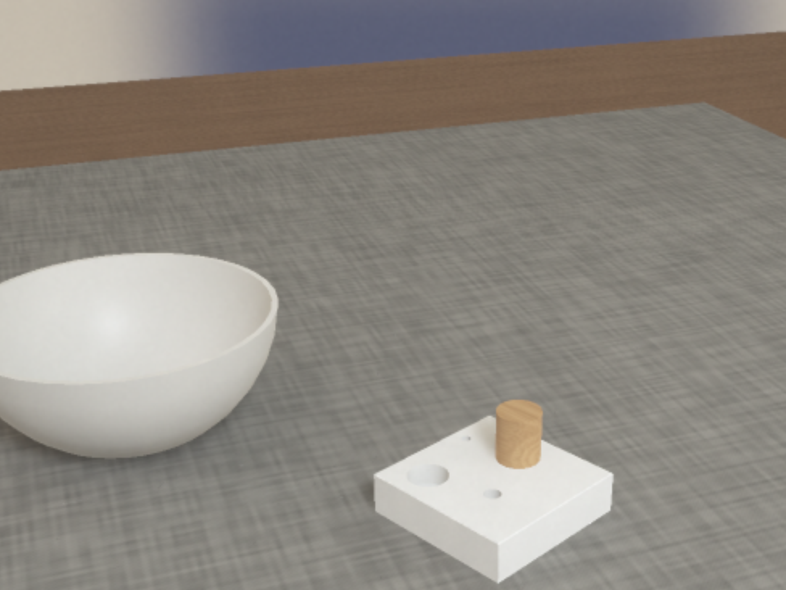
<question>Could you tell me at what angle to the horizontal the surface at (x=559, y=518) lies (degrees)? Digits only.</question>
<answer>89</answer>
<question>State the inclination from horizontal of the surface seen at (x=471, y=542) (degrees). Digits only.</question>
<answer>90</answer>
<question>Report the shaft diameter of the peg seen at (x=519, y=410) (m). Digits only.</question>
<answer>0.020</answer>
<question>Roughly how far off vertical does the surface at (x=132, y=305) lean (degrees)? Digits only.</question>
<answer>25</answer>
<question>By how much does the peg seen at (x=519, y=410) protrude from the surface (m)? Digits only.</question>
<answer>0.024</answer>
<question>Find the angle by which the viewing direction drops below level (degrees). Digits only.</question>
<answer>23</answer>
